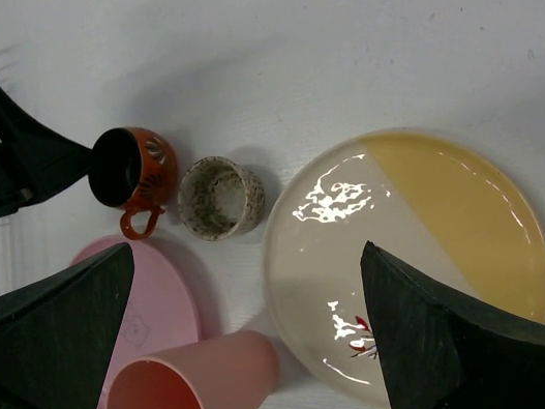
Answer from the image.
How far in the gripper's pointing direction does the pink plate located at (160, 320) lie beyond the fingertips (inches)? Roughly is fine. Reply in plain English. Projected onto the approach axis, the distance from the fingertips to the pink plate located at (160, 320) comes to 4 in.
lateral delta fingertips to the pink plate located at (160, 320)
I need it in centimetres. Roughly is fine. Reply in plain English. Centering the tool tip on the pink plate located at (160, 320) calls for a sideways translation of 10 cm to the left.
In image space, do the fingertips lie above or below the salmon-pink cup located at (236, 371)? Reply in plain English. The fingertips appear above the salmon-pink cup located at (236, 371) in the frame.
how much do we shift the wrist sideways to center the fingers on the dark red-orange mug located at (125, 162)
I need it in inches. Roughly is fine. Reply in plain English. The arm's lateral step to align the jaws with the dark red-orange mug located at (125, 162) is 5 in to the left.
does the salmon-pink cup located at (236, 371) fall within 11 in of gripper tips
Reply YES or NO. YES
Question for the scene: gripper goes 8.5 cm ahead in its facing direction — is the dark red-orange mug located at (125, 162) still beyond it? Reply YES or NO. YES
